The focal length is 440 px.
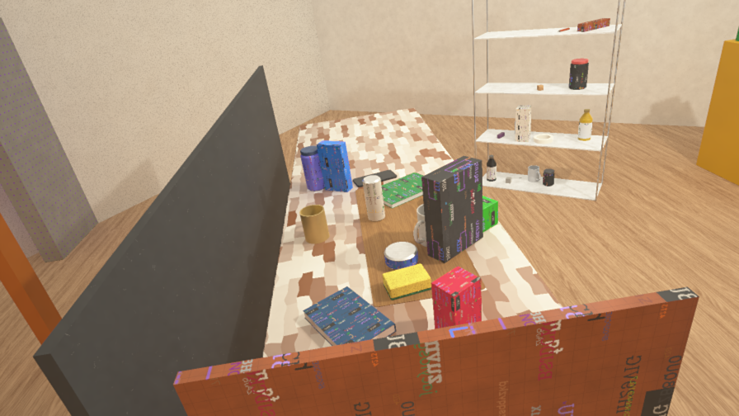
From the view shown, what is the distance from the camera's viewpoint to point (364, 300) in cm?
98.9

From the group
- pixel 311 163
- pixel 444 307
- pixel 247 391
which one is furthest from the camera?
pixel 311 163

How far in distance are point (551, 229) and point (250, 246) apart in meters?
1.61

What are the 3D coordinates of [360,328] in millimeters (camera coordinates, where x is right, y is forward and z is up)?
(-20, 914, -248)

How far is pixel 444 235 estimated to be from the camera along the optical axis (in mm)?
1072

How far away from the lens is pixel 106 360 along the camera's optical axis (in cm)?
59.1

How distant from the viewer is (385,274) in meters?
1.04

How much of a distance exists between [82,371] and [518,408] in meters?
0.56

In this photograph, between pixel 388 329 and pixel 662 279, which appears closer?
pixel 388 329

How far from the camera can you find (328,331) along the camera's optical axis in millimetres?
917

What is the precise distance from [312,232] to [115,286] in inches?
25.79

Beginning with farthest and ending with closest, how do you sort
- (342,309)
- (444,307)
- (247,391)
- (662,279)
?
(662,279) > (342,309) > (444,307) > (247,391)

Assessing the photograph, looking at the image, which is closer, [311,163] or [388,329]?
[388,329]

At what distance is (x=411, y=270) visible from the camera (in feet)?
3.42

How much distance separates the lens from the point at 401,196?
56.74 inches

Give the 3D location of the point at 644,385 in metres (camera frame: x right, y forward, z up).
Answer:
(0.382, 0.614, -0.247)

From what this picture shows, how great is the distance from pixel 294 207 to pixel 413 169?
0.47m

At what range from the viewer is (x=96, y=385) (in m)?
0.56

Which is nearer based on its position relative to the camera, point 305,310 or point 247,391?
point 247,391

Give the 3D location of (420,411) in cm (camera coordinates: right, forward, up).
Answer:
(6.8, 59.4, -27.3)

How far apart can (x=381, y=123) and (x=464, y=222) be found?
122.7 centimetres

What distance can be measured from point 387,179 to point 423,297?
67.5 cm

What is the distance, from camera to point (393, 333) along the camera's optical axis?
919 millimetres
